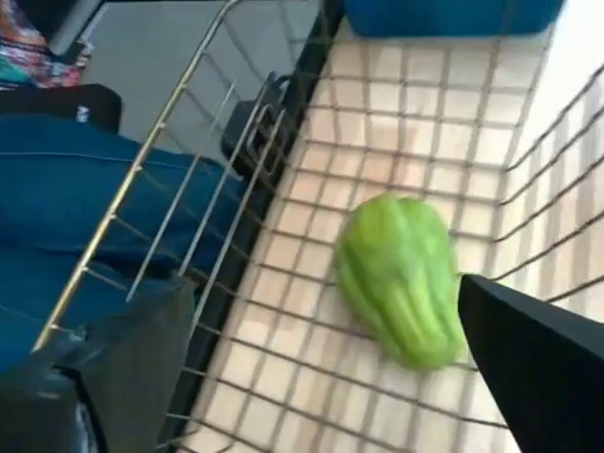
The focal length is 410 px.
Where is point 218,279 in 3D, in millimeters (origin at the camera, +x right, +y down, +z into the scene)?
(-62, 39, 296)

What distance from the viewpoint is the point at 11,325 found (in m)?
0.377

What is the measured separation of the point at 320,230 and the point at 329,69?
0.522 ft

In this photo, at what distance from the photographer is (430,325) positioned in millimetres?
232

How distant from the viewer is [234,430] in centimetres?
26.1

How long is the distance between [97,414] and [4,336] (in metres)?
0.407

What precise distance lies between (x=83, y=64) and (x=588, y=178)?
2240 millimetres

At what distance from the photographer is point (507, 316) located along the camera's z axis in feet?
0.284

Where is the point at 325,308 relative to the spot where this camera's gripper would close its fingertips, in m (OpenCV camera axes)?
(0.010, 0.038, 0.173)

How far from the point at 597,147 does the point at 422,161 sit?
117mm

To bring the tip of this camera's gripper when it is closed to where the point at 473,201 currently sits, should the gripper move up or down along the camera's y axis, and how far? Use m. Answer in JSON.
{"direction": "up", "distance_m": 0.036}

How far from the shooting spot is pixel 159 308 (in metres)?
0.083

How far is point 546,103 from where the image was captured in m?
0.315

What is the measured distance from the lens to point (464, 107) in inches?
12.92

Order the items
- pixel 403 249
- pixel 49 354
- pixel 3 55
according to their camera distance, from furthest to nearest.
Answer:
pixel 3 55, pixel 403 249, pixel 49 354

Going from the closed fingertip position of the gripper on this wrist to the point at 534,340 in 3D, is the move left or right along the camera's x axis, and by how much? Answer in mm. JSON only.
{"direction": "right", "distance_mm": 38}

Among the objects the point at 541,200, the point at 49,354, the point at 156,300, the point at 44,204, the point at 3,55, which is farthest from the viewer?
the point at 3,55

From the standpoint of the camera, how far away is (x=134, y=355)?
0.072m

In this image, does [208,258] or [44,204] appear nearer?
[208,258]

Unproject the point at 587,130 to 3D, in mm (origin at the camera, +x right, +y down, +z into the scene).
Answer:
(202, -68, 295)

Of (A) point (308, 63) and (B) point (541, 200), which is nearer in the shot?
(B) point (541, 200)

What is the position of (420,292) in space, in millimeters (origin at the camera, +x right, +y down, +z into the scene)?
(68, 38, 237)

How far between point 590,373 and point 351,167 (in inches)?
10.63

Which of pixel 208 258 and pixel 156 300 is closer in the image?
pixel 156 300

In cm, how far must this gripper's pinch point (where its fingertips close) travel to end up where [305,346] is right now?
17.7

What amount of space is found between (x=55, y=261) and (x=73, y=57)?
6.561ft

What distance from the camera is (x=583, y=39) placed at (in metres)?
0.333
